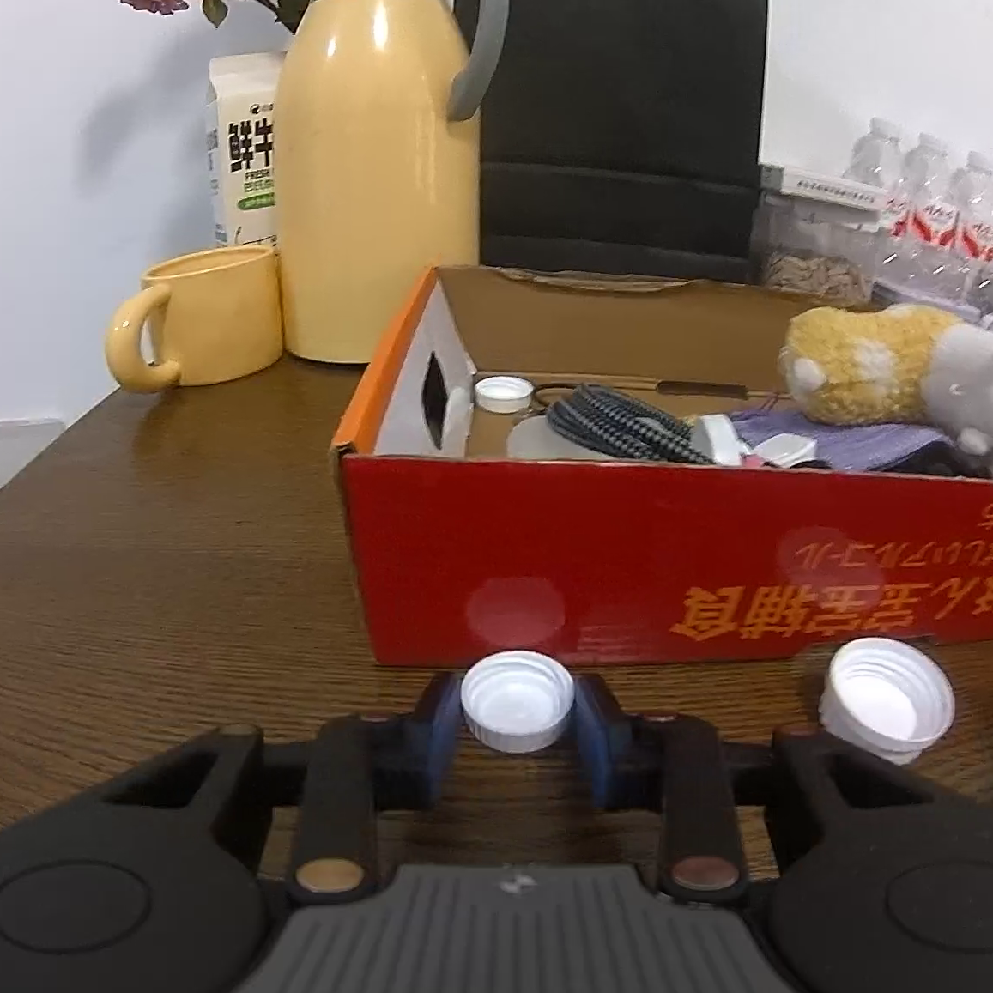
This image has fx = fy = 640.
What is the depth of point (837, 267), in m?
0.462
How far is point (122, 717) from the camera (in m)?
0.160
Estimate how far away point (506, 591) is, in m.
0.165
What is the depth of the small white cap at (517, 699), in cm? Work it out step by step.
Real size: about 2.6 cm
Endpoints: (517, 650), (517, 753)
Apparent size = 753 - 650 = 103 px
Depth = focal length * real size / apparent size = 640 * 2.6 / 103 = 16.2 cm
